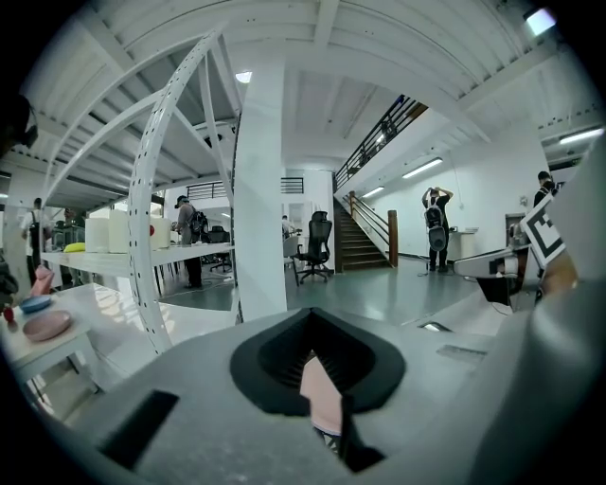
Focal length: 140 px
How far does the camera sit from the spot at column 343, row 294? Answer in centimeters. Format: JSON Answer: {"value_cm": 179.4}
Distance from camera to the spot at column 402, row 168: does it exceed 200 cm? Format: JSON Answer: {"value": true}
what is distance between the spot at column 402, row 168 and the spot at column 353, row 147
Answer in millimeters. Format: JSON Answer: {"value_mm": 3131}
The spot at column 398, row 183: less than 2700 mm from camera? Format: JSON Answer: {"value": false}
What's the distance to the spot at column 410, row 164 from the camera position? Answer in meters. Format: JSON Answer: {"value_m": 2.989}
